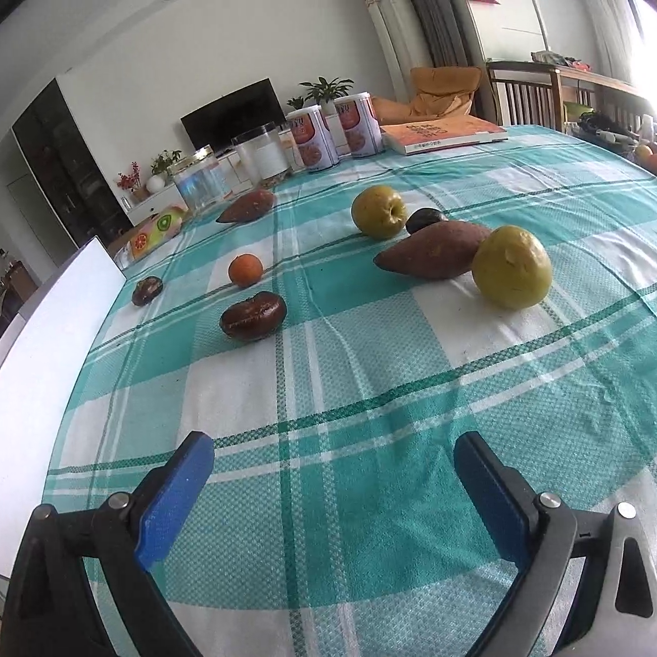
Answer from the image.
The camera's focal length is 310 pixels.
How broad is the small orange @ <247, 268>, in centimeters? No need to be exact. 3 centimeters.
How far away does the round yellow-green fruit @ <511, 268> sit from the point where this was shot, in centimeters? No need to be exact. 15 centimeters.
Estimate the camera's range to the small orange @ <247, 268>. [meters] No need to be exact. 0.27 meters.
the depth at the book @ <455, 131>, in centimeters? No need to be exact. 41 centimeters.
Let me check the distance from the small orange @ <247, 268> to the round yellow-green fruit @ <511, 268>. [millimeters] 216 millimeters.
